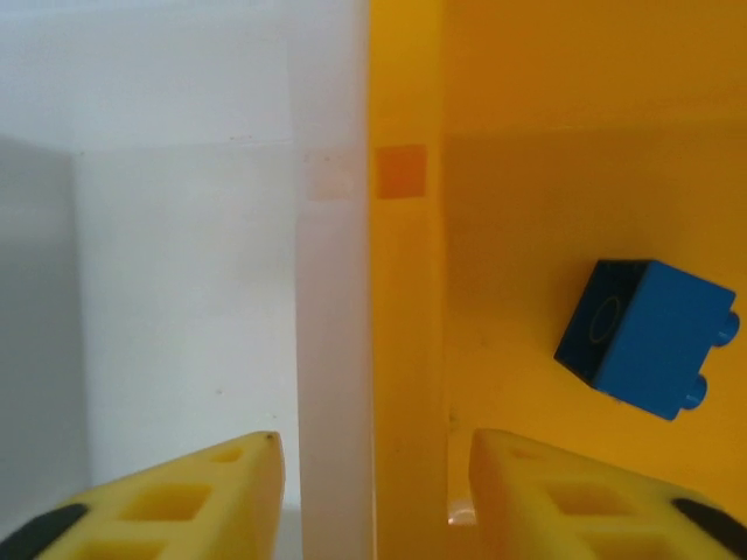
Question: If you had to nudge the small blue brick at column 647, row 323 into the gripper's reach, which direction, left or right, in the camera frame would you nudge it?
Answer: left

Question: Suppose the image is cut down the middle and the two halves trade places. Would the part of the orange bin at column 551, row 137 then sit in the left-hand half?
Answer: yes

